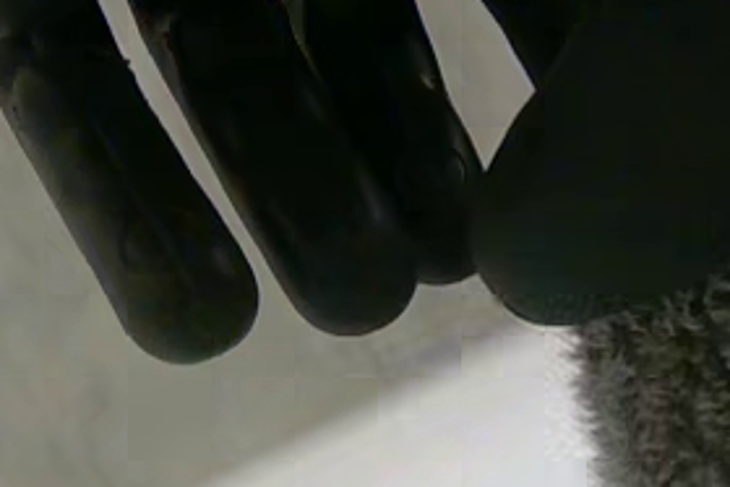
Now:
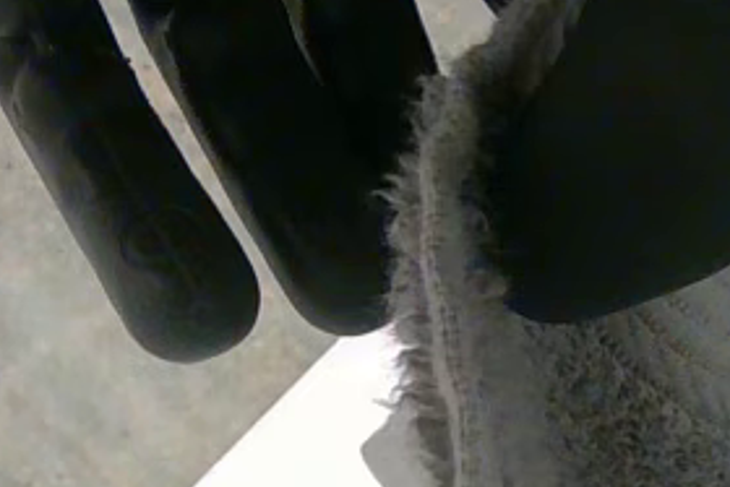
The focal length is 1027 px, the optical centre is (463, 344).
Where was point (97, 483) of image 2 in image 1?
out of view
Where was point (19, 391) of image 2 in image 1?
out of view
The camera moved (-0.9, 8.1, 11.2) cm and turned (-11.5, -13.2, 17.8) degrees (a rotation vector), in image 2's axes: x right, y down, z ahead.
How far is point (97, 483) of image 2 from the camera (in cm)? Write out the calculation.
Match in image 1: out of view, so can't triangulate
Estimated depth ≈ 66.9 cm
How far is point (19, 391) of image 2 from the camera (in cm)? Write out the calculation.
Match in image 1: out of view, so can't triangulate
Estimated depth ≈ 64.5 cm
